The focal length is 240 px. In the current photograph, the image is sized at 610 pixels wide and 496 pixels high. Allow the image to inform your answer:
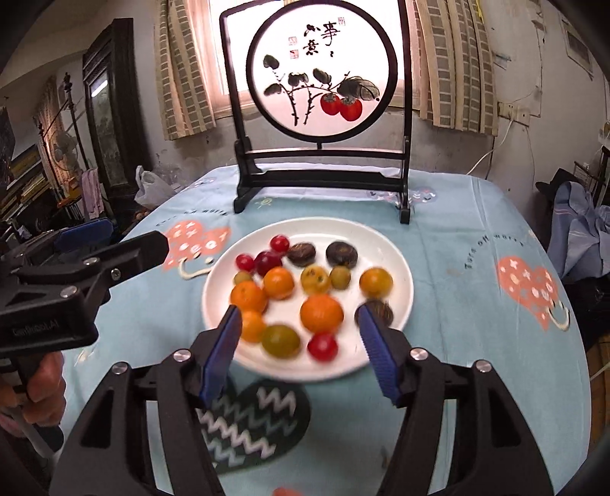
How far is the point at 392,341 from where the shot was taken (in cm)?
8.7

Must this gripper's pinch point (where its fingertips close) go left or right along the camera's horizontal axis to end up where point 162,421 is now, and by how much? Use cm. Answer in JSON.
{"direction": "left", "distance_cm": 4.0}

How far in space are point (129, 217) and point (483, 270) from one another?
1960 mm

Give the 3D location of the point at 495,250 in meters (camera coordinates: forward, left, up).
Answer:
(0.291, -0.319, -0.002)

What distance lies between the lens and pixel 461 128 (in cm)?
62.8

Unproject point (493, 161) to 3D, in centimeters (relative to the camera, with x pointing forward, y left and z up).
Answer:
(74.6, -86.9, 39.8)

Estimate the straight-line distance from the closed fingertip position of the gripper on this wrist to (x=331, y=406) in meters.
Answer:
0.130

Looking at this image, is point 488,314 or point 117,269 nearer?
point 117,269

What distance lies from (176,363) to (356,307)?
229 mm

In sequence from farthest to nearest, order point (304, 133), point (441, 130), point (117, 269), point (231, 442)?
point (441, 130)
point (304, 133)
point (231, 442)
point (117, 269)

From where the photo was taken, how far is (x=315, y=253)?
0.326 metres

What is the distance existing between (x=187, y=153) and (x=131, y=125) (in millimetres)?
477

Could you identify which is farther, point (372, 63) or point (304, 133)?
point (304, 133)

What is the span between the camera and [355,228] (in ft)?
1.148

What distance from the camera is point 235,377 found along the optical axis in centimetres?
21.7

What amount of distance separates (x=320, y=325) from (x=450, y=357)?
0.147 meters

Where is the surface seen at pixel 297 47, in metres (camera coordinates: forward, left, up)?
(0.312, 0.009, 0.369)

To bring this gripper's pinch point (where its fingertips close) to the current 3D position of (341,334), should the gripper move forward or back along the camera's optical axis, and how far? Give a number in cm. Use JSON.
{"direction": "forward", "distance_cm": 11.3}

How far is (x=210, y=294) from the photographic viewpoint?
0.906 ft

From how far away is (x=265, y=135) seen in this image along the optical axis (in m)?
1.073

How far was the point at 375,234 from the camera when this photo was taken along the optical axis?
0.328m

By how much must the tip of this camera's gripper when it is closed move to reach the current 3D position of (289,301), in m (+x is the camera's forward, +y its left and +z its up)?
(0.158, 0.017, -0.029)

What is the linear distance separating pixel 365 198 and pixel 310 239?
0.194 meters

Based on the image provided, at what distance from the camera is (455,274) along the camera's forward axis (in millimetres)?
277

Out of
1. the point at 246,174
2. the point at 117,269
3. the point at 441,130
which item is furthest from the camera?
the point at 441,130

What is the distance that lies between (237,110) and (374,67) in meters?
0.286
